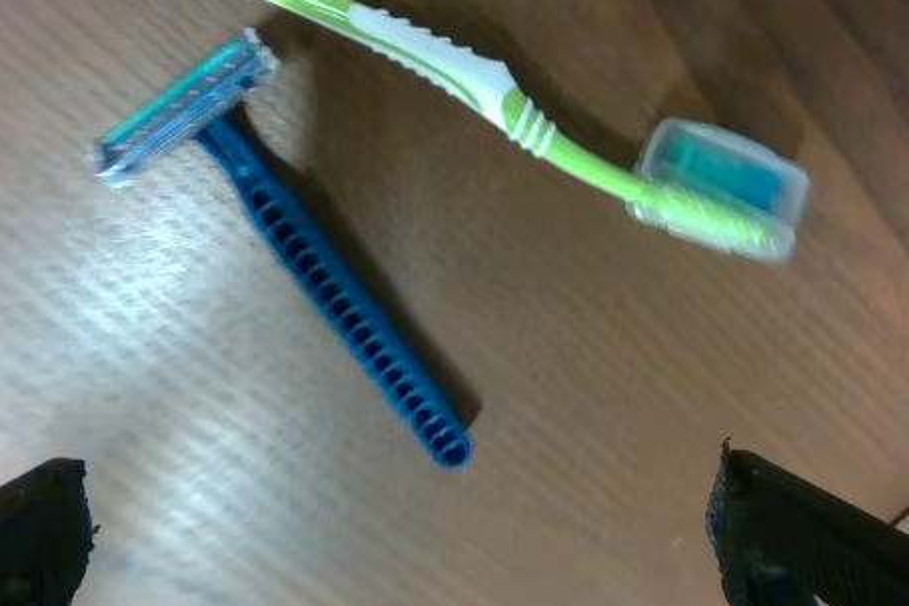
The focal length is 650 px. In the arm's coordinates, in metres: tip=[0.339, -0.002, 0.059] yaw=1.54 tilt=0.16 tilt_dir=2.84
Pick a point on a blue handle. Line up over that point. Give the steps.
Blue handle: at (348, 307)
Where the gripper would land: (370, 320)
Gap right in the picture ~ -0.005 m
Gap up in the picture ~ 0.002 m
Picture right, in the arm's axes = (cos(yaw), sin(yaw)) = (cos(1.54), sin(1.54)) = (0.031, 1.000)
Picture up, in the arm's axes = (-sin(yaw), cos(yaw)) = (-1.000, 0.031)
Move = gap right * picture right + gap up * picture up = -0.005 * (0.031, 1.000) + 0.002 * (-1.000, 0.031) = (-0.002, -0.005) m
Target = tip + move = (0.339, -0.002) + (-0.002, -0.005) = (0.337, -0.007) m
Length of the move = sqrt((-0.002)**2 + (-0.005)**2) = 0.005 m
Lined up to begin with (within 0.02 m)? 0.005 < 0.02, so yes
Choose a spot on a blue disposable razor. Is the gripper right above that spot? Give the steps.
Blue disposable razor: at (184, 117)
Where the gripper would land: (370, 320)
Gap right in the picture ~ -0.038 m
Gap up in the picture ~ 0.048 m
Picture right, in the arm's axes = (cos(yaw), sin(yaw)) = (cos(1.54), sin(1.54)) = (0.031, 1.000)
Picture up, in the arm's axes = (-sin(yaw), cos(yaw)) = (-1.000, 0.031)
Move = gap right * picture right + gap up * picture up = -0.038 * (0.031, 1.000) + 0.048 * (-1.000, 0.031) = (-0.049, -0.037) m
Target = tip + move = (0.339, -0.002) + (-0.049, -0.037) = (0.290, -0.039) m
Length of the move = sqrt((-0.049)**2 + (-0.037)**2) = 0.061 m
Lined up (within 0.02 m)? 0.061 >= 0.02, so no
